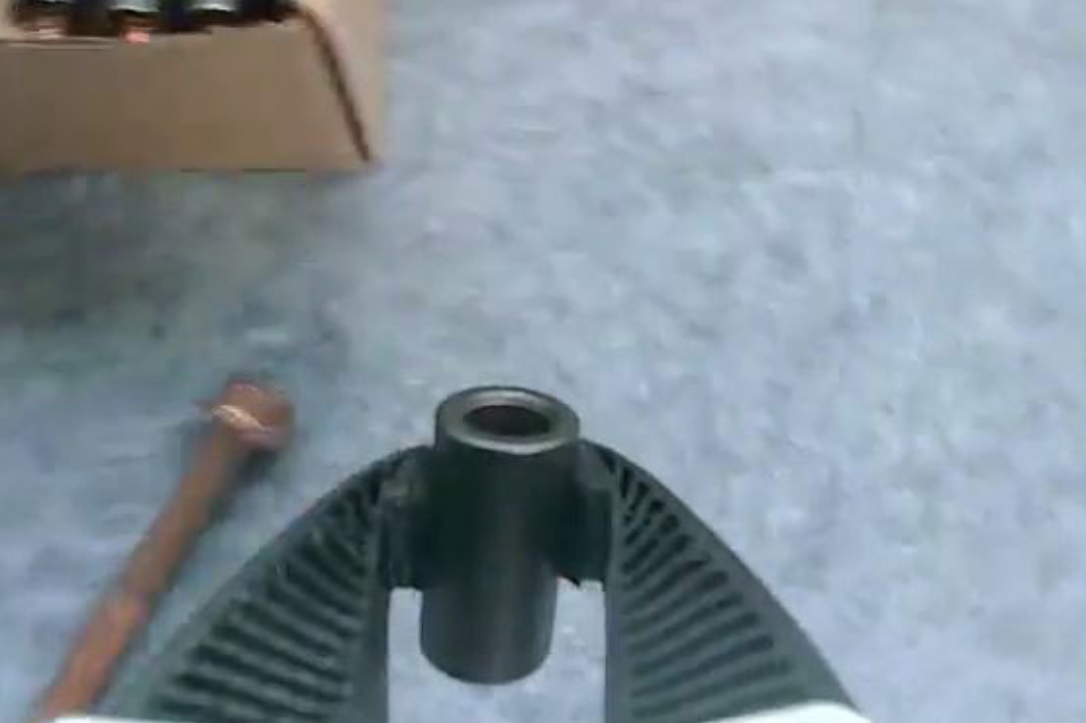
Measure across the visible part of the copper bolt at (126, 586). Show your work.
Physical size ≈ 7.8 cm
Endpoints: (35, 711), (271, 388)
Size in pixels = √((271 - 35)² + (711 - 388)²) = 400 px
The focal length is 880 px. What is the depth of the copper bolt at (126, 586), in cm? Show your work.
Depth = focal length · physical size / size in pixels = 880 · 7.8 / 400 = 17.2 cm
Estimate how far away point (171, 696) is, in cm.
7.9
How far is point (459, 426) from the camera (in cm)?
11.3
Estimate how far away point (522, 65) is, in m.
0.22
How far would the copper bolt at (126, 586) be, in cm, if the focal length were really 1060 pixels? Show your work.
Depth = focal length · physical size / size in pixels = 1060 · 7.8 / 400 = 20.7 cm
